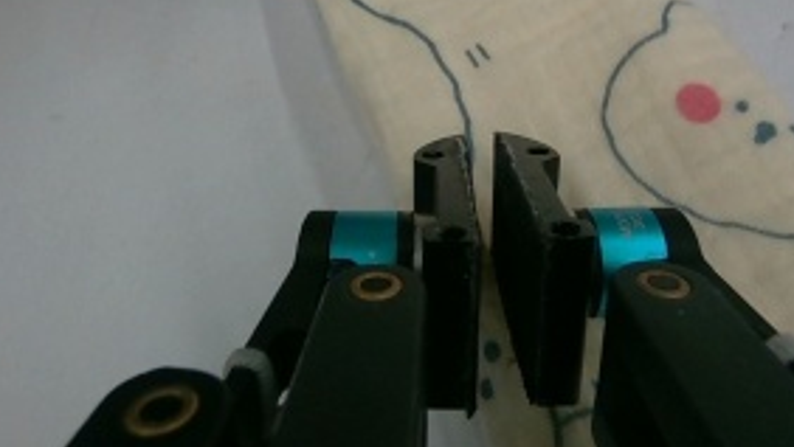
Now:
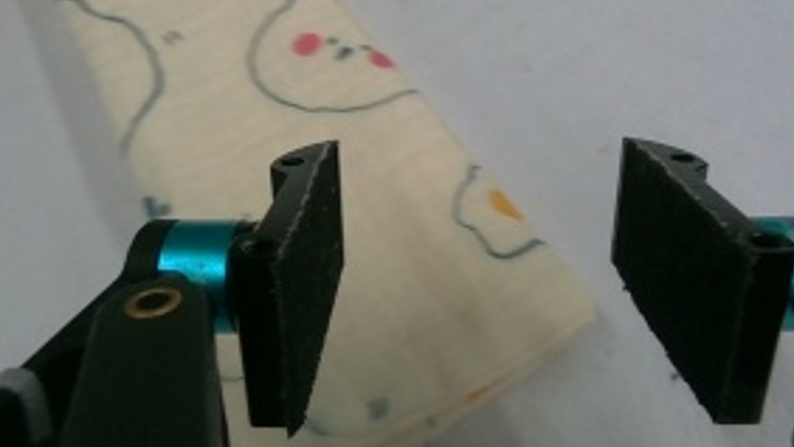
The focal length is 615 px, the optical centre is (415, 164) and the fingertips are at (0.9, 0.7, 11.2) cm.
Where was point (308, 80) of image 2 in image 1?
[706, 168]
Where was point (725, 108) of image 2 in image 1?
out of view
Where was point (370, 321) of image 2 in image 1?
out of view
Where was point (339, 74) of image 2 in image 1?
[760, 169]
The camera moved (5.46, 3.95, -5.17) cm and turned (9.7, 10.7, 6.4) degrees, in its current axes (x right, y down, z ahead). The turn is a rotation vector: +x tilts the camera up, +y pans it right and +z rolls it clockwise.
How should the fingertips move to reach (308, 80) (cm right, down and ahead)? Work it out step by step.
Same point in image 1: (706, 168)
Lens distortion: small
With the camera's turn undone = (706, 168) rotated by (-9.7, -10.7, -6.4) degrees = (582, 245)
Shift in x = 582 − 308 = 274 px
Pixels from centre = 582 − 415 = 167 px
Depth = (focal length × move right − pixels from centre × move ahead) / shift = (615 × 5.46 − 167 × (-5.17)) / 274 = (3357.9 − (-863.39)) / 274 = 4221.29 / 274 = 15.4 cm
Right of the camera = (x − centre x) × depth / focal length = (308 − 415) × 15.4 / 615 = -2.7 cm
Down from the camera = (y − centre y) × depth / focal length = (80 − 164) × 15.4 / 615 = -2.1 cm
From the fingertips = (right, down, depth) − fingertips = (-2.7, -2.1, 15.4) − (0.9, 0.7, 11.2) = (-3.6, -2.8, 4.2) cm
Between the fingers? no
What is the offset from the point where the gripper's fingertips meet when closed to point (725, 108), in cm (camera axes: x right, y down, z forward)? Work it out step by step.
Same point in image 1: out of view, so can't triangulate
Estimated depth ≈ 16.2 cm
Right of the camera = (x − centre x) × depth / focal length = (725 − 415) × 16.2 / 615 = 8.2 cm
Down from the camera = (y − centre y) × depth / focal length = (108 − 164) × 16.2 / 615 = -1.5 cm
From the fingertips = (right, down, depth) − fingertips = (8.2, -1.5, 16.2) − (0.9, 0.7, 11.2) = (7.3, -2.2, 5.0) cm
Between the fingers? no
